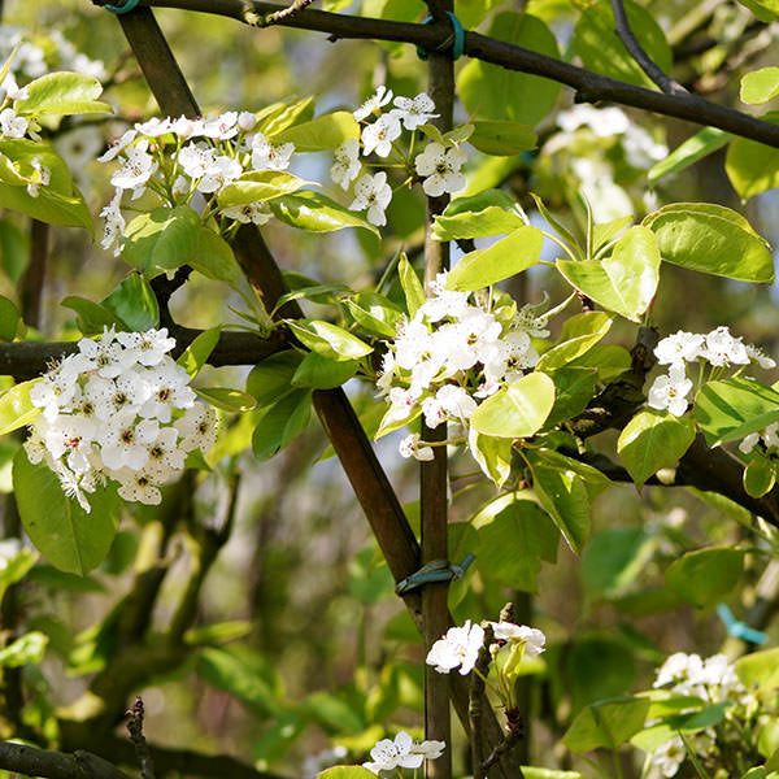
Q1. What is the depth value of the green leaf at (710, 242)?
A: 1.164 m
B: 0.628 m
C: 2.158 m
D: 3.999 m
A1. B: 0.628 m

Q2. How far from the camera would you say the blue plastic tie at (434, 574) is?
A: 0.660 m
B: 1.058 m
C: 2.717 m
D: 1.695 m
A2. A: 0.660 m

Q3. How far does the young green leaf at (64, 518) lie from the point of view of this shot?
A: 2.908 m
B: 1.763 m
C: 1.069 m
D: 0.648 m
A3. D: 0.648 m

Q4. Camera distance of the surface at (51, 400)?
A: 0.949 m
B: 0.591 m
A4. B: 0.591 m

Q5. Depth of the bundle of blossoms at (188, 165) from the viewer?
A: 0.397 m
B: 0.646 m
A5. B: 0.646 m

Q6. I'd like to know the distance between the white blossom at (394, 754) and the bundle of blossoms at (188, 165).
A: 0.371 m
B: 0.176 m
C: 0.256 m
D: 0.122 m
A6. C: 0.256 m

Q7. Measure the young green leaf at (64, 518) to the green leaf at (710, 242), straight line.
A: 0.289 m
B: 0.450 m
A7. A: 0.289 m

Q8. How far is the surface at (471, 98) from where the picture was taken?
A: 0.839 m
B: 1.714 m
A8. A: 0.839 m

